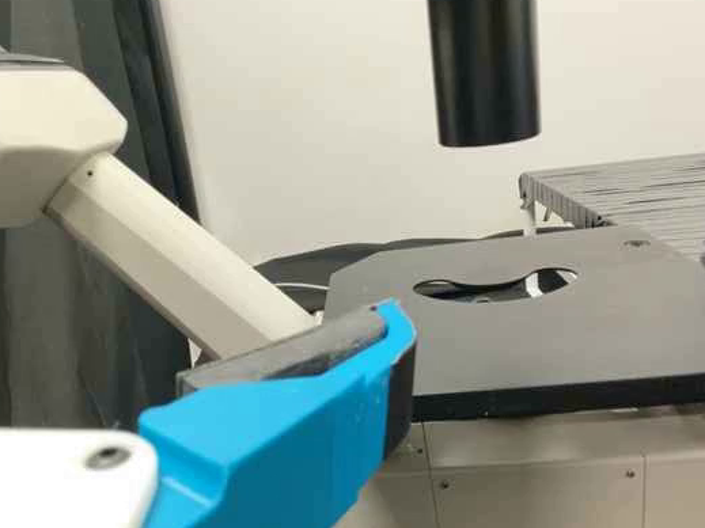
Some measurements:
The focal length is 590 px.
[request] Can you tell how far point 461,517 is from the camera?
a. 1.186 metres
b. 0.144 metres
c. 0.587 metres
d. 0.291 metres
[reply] d
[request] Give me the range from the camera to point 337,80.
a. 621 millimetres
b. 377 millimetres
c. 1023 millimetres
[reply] c
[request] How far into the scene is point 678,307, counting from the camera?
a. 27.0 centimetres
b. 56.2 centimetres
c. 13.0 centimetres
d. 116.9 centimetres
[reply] a
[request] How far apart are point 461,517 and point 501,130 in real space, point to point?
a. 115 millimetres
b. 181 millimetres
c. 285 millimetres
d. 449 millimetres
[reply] b
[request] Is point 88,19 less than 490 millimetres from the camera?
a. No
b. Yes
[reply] a
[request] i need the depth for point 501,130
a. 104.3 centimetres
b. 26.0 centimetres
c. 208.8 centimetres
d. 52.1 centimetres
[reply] b
